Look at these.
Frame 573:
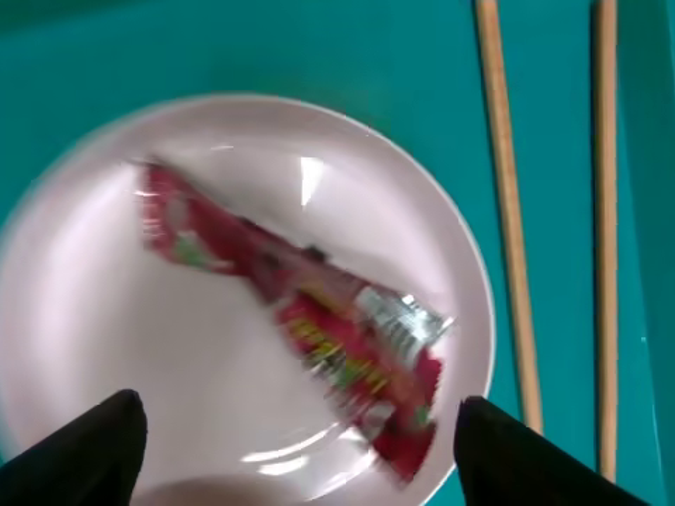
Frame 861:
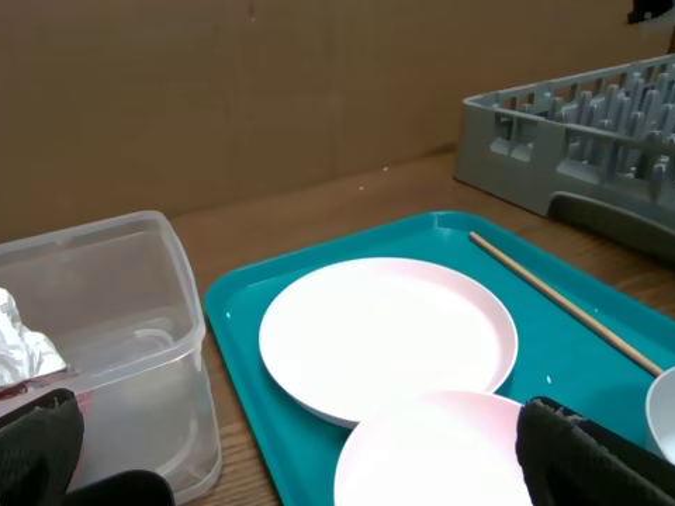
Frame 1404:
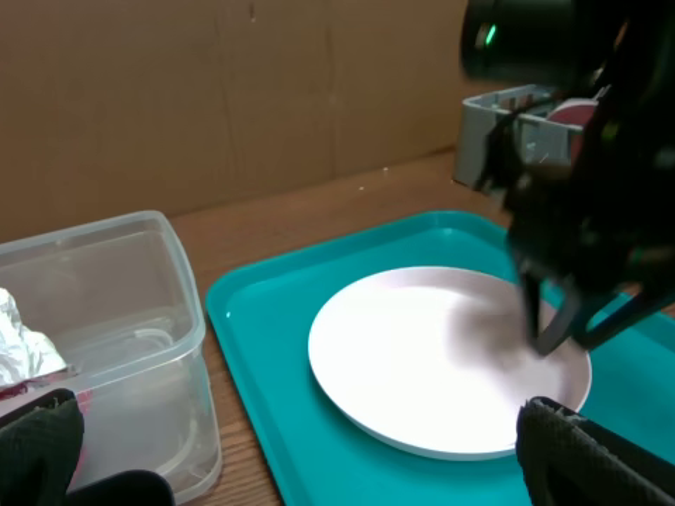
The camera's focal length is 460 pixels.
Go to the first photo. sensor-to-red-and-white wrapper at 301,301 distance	6 inches
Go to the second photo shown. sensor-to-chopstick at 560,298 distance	15 inches
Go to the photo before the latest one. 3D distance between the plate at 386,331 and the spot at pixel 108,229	9 inches
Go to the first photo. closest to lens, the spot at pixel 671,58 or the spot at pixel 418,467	The spot at pixel 418,467
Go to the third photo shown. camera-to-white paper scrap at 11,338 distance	10 inches
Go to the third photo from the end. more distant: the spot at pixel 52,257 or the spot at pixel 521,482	The spot at pixel 52,257
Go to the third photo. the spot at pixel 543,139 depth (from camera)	20 inches
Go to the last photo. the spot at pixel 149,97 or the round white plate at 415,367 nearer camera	The round white plate at 415,367
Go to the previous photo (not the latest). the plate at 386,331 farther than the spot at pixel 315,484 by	4 inches
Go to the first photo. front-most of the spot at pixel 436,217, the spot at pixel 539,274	The spot at pixel 436,217
